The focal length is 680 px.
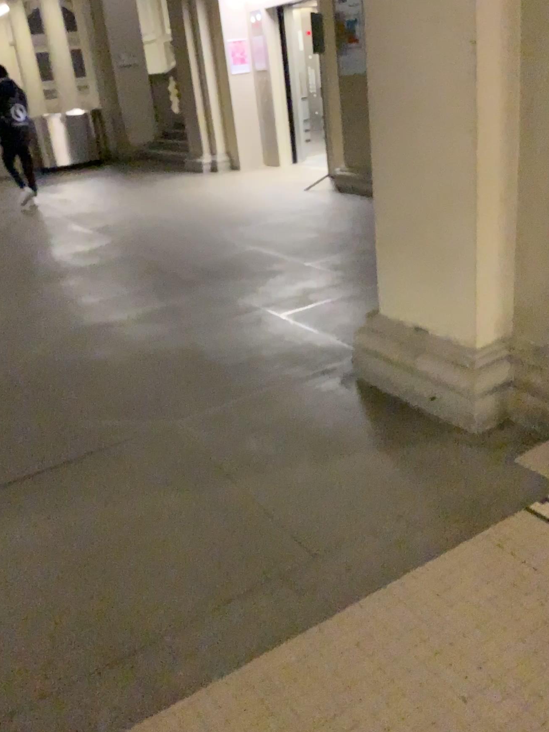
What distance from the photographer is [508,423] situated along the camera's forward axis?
2463 mm

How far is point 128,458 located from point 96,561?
1.95 feet

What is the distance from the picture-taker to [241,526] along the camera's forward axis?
6.93 ft

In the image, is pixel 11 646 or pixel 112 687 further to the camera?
pixel 11 646

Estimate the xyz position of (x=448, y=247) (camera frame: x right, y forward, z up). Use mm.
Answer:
(619, 2384, 421)

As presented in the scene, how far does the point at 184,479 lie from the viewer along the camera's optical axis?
2.39 metres

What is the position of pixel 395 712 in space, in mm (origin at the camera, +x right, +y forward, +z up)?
(254, 1440, -728)

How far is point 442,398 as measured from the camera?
8.29 ft

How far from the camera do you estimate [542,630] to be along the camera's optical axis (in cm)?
159

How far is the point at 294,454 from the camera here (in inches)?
97.1

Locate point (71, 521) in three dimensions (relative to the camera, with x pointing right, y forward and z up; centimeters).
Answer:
(-67, 223, -51)

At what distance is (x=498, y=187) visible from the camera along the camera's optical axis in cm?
225

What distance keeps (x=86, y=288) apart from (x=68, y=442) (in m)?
2.30

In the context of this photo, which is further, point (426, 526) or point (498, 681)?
point (426, 526)

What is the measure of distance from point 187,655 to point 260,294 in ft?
9.29

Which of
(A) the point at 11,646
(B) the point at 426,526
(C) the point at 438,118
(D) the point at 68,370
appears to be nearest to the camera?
(A) the point at 11,646

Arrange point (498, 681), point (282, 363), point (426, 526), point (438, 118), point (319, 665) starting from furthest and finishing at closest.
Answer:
point (282, 363) > point (438, 118) > point (426, 526) > point (319, 665) > point (498, 681)

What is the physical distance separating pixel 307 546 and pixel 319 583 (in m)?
0.17

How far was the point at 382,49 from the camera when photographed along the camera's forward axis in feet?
7.78

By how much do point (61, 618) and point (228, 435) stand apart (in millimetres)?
989

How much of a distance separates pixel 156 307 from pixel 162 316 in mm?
208

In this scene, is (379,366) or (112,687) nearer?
(112,687)

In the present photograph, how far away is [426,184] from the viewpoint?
239 centimetres
